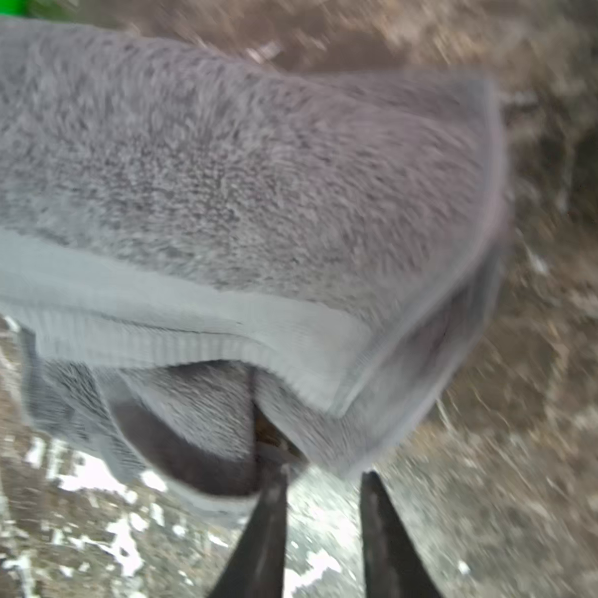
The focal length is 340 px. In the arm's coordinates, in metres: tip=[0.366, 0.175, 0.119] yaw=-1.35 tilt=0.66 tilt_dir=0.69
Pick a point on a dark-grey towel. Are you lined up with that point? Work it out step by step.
Dark-grey towel: at (208, 171)
Going straight down, the gripper lands at: (379, 410)
Gap right in the picture ≈ -0.040 m
Gap up in the picture ≈ 0.095 m
Picture right, in the arm's axes = (cos(yaw), sin(yaw)) = (cos(-1.35), sin(-1.35)) = (0.219, -0.976)
Picture up, in the arm's axes = (-sin(yaw), cos(yaw)) = (0.976, 0.219)
Move = gap right * picture right + gap up * picture up = -0.040 * (0.219, -0.976) + 0.095 * (0.976, 0.219) = (0.084, 0.060) m
Target = tip + move = (0.366, 0.175) + (0.084, 0.060) = (0.450, 0.235) m
Length of the move = sqrt(0.084^2 + 0.060^2) = 0.103 m
Lined up (within 0.02 m)? 0.103 >= 0.02, so no
